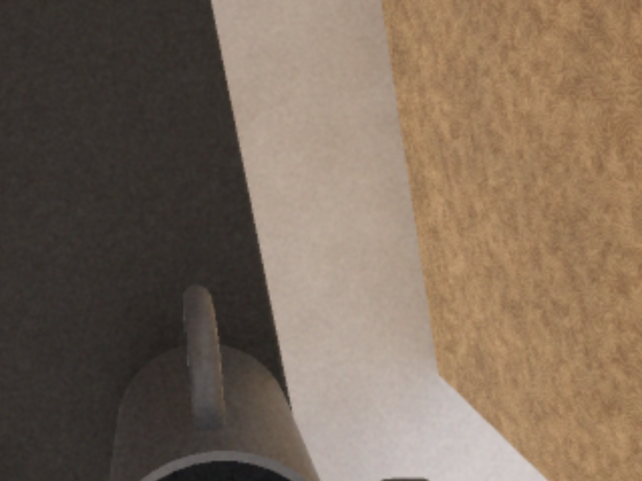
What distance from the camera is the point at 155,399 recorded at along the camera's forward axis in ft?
0.937

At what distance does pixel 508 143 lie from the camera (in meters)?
0.801

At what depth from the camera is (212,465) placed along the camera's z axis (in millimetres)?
343

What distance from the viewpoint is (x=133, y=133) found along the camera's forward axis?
0.319 metres

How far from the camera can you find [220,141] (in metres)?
0.326

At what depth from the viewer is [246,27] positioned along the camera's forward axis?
107.3 cm

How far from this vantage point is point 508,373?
0.923 metres

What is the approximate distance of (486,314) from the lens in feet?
3.130

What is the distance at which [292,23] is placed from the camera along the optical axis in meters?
1.083
